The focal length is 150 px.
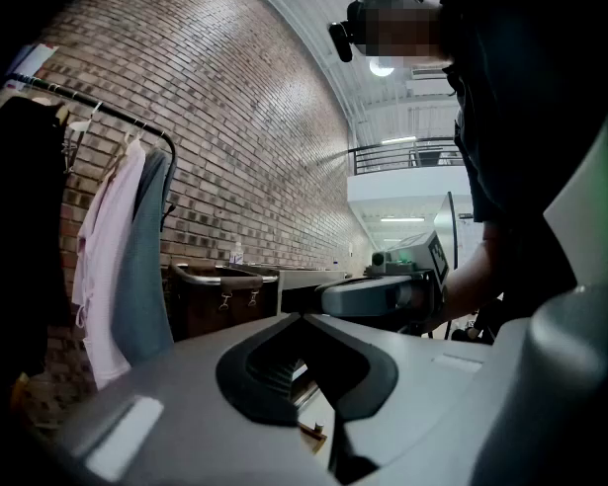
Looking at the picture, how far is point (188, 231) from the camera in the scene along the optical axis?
2.139ft

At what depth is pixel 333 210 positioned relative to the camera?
7.954 feet

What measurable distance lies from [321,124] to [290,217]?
189.9 cm

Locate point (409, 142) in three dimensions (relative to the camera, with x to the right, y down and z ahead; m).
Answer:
(2.502, -2.367, 2.708)

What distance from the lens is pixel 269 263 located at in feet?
3.854

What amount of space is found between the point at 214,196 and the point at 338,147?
9.488ft

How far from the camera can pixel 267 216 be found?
45.43 inches

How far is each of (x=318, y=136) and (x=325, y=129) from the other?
454 millimetres

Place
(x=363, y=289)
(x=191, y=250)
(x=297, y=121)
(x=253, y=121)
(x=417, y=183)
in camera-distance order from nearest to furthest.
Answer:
(x=363, y=289) → (x=191, y=250) → (x=253, y=121) → (x=297, y=121) → (x=417, y=183)

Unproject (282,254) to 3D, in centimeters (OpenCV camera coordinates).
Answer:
(-19.4, 10.2, 131.6)

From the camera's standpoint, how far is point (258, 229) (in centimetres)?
107.4

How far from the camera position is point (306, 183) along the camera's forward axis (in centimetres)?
167.5

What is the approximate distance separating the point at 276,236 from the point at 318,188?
1.084 m

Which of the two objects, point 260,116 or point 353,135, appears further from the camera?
point 353,135

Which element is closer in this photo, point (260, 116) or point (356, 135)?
point (260, 116)

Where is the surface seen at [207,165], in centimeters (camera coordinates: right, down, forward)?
(-55.5, -44.9, 71.0)

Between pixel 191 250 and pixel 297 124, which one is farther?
pixel 297 124

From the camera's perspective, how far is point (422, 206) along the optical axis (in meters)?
2.824

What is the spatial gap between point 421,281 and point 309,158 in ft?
6.405

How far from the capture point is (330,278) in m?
0.954

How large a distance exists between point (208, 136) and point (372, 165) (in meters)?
3.474

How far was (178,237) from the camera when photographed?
0.608 m

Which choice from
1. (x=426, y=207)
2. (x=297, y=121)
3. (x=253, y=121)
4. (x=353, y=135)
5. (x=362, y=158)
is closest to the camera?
(x=253, y=121)
